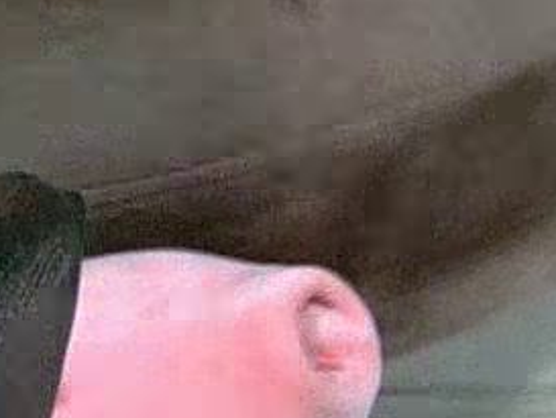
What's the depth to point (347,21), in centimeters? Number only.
19.4

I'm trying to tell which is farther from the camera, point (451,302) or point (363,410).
point (451,302)

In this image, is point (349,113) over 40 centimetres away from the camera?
No.

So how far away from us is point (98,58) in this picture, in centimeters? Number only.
19.2

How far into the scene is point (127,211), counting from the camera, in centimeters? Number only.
21.0

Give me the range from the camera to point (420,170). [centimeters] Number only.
22.8

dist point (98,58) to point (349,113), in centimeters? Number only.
6.1

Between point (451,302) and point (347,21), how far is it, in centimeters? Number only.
18.7

